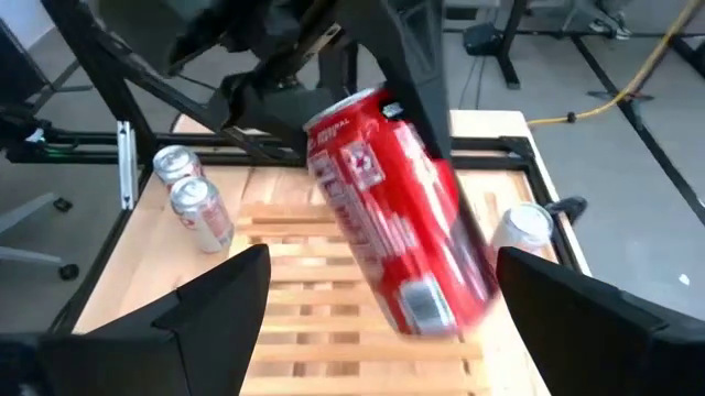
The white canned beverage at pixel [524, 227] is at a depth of 47 centimetres.
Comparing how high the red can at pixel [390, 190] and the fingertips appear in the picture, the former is higher.
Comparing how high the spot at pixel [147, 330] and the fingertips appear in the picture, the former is lower.
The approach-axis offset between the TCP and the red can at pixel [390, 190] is 5 centimetres.
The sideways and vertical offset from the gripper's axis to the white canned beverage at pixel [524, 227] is 21 centimetres to the right and 15 centimetres down.
